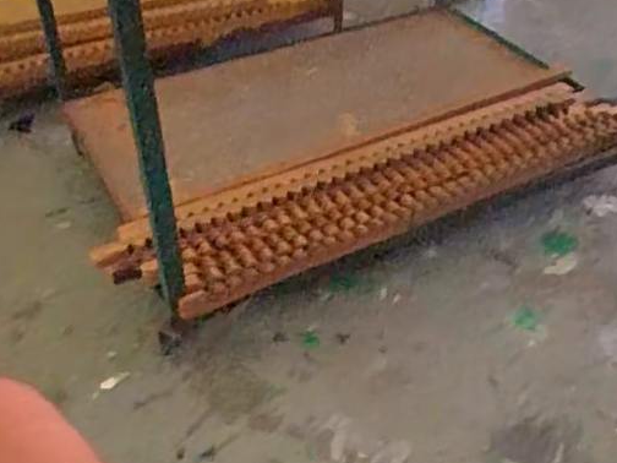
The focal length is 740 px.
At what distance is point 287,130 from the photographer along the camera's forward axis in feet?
4.919

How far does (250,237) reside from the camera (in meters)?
1.113

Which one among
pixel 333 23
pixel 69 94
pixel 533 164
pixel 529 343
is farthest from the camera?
pixel 333 23

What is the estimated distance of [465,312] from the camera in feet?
3.820

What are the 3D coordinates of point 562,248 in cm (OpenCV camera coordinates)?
(44.1, 2.9, 127.6)

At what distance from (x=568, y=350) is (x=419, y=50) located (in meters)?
0.775

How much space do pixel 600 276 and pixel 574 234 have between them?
3.90 inches

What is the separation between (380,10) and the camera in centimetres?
178.9

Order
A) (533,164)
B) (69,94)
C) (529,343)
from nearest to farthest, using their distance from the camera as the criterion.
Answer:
(529,343), (533,164), (69,94)

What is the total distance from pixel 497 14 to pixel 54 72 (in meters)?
1.154

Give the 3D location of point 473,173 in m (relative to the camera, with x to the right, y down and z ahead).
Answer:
(0.271, -0.096, 1.211)

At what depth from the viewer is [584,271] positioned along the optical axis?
4.027ft

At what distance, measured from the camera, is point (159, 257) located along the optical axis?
1046mm

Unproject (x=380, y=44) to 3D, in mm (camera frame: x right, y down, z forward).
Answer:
(156, -407, 1609)

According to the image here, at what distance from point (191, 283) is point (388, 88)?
692 mm

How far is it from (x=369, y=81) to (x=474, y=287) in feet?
1.871

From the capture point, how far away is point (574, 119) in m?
1.328

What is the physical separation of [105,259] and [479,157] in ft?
2.031

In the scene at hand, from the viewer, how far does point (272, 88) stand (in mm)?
1544

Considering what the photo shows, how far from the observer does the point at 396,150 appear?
125.5 cm

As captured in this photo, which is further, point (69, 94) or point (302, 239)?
point (69, 94)

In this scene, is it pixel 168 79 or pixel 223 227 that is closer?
pixel 223 227
